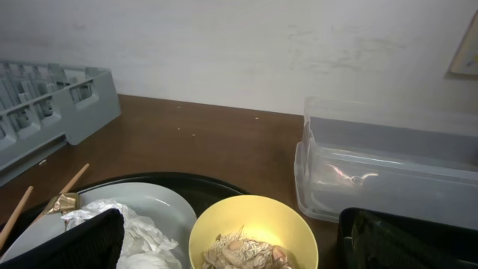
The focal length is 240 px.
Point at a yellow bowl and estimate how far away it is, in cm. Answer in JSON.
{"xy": [274, 225], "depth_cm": 26.6}
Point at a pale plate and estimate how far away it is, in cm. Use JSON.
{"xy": [157, 202], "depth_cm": 31.7}
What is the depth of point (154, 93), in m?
0.661
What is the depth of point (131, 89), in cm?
67.0
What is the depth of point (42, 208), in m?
0.296
